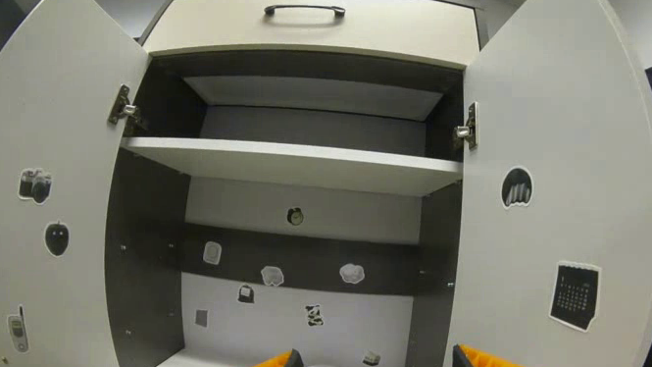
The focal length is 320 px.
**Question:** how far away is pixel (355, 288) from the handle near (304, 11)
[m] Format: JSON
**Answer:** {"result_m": 0.563}

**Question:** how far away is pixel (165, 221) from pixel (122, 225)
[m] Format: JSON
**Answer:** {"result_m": 0.135}

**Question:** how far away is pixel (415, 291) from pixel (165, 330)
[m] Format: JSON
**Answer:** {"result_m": 0.545}

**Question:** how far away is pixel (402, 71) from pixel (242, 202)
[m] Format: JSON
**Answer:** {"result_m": 0.426}

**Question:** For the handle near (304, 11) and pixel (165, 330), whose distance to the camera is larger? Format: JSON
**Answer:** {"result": "pixel (165, 330)"}

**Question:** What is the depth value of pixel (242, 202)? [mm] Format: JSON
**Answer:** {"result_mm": 638}

